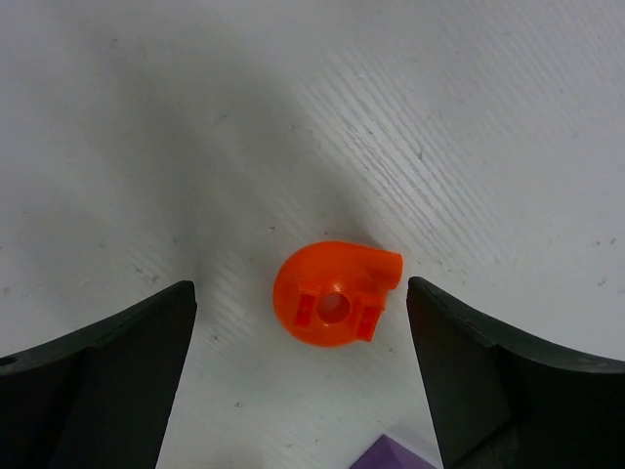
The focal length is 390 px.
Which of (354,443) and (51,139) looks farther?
(354,443)

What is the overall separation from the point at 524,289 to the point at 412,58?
0.354ft

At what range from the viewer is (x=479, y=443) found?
8.4cm

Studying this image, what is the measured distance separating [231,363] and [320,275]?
58 mm

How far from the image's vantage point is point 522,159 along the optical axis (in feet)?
0.494

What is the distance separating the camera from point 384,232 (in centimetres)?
15.5

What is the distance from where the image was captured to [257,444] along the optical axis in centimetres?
17.9

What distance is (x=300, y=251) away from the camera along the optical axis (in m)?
0.153

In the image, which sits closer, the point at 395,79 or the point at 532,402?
the point at 532,402

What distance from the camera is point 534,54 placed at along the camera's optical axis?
0.459 feet

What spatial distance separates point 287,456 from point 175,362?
0.296 ft

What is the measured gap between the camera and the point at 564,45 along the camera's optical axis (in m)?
0.140

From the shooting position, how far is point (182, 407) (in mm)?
170

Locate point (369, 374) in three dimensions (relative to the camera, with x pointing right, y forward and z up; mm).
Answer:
(25, 173, -62)

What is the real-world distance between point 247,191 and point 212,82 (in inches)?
1.58

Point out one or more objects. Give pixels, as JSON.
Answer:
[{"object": "loose orange ring-shaped lego", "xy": [335, 293]}]

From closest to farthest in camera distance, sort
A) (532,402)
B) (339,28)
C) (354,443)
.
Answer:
(532,402) → (339,28) → (354,443)

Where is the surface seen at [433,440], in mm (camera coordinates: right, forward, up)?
(58, 186, -99)
